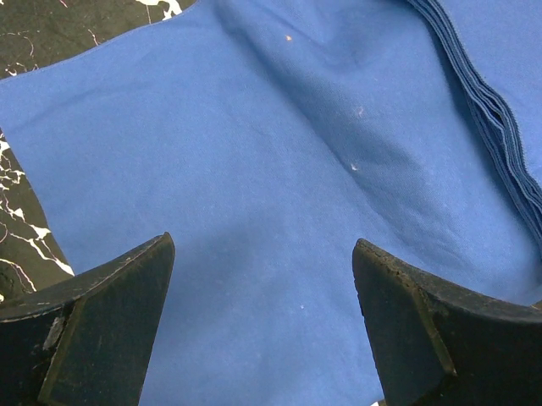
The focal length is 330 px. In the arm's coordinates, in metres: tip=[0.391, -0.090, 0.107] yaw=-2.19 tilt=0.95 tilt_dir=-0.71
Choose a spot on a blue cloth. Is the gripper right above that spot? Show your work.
Blue cloth: pixel (275, 133)
Spot straight below the gripper: (248, 240)
Error right in the image ~ 0.020 m
Error up in the image ~ 0.078 m
Image right, in the arm's axes = (cos(yaw), sin(yaw)) = (cos(-2.19), sin(-2.19)) = (-0.580, -0.814)
Image up, in the arm's axes = (-sin(yaw), cos(yaw)) = (0.814, -0.580)
Move = error right * image right + error up * image up = 0.020 * (-0.580, -0.814) + 0.078 * (0.814, -0.580) = (0.052, -0.062) m
Target = tip + move = (0.391, -0.090) + (0.052, -0.062) = (0.443, -0.152) m
Length of the move = sqrt(0.052**2 + (-0.062)**2) = 0.081 m
Lined up (within 0.02 m)? 0.081 >= 0.02, so no
